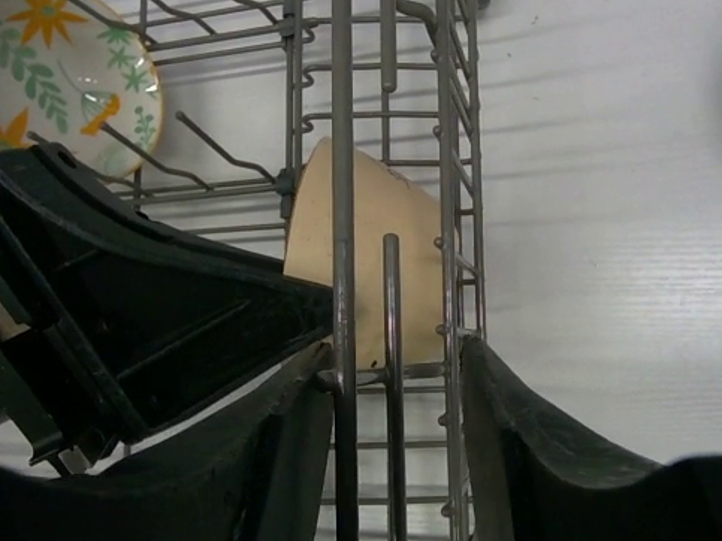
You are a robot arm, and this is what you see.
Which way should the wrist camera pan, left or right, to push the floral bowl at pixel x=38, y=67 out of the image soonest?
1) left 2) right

2)

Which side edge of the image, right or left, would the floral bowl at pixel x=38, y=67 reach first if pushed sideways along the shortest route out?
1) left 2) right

1)

